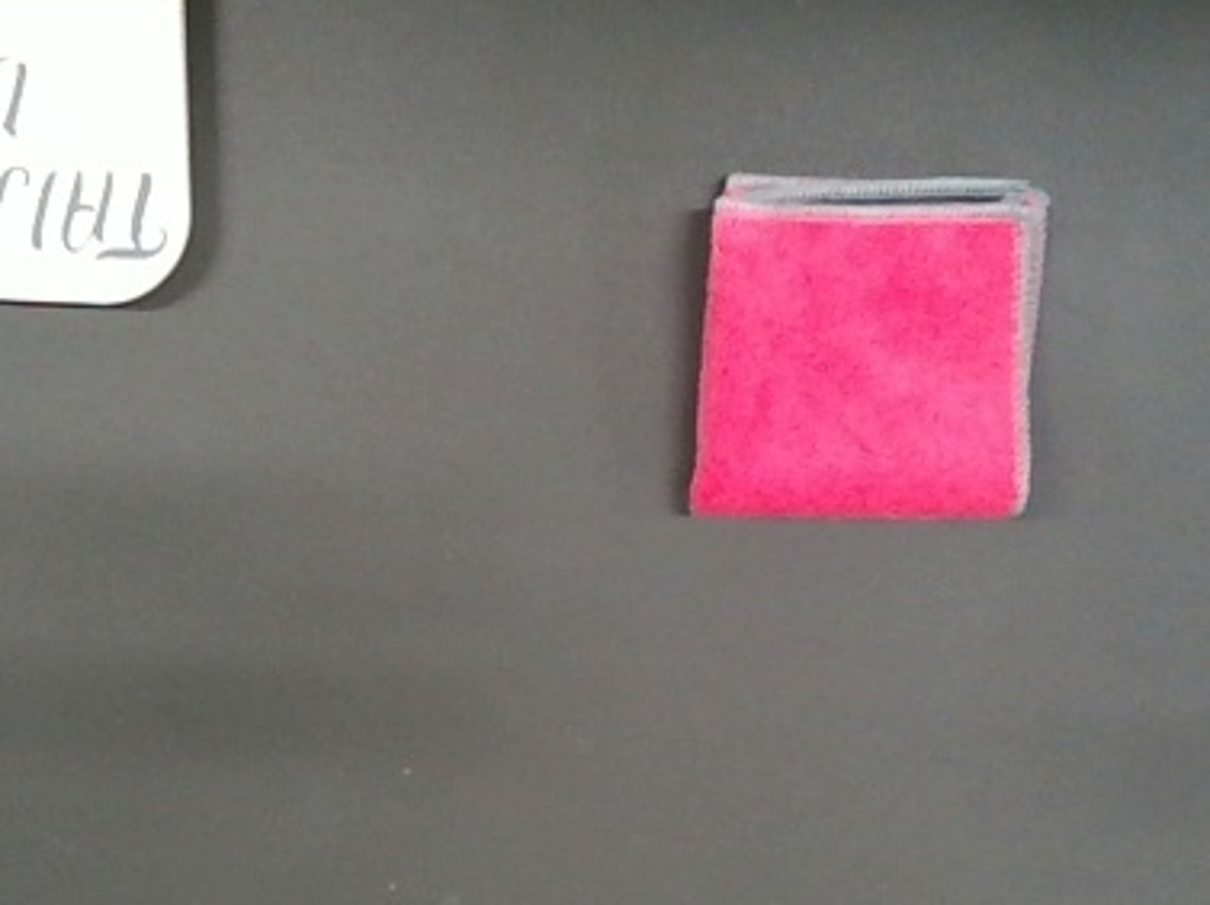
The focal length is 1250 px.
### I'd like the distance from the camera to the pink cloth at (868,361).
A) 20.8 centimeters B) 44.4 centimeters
B

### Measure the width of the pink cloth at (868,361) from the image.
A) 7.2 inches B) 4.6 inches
B

